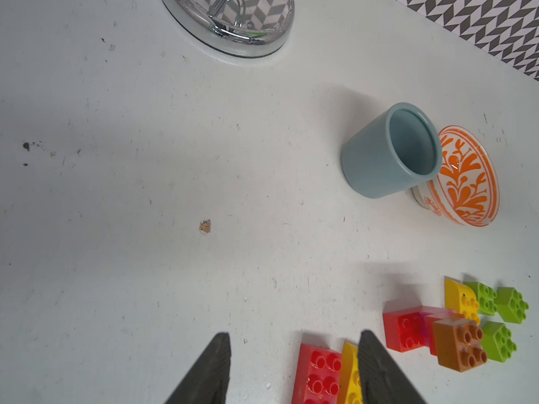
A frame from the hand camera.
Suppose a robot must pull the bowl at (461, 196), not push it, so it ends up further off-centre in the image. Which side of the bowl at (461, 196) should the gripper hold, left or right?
Right.
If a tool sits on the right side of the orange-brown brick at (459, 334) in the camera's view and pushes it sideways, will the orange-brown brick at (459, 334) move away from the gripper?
No.
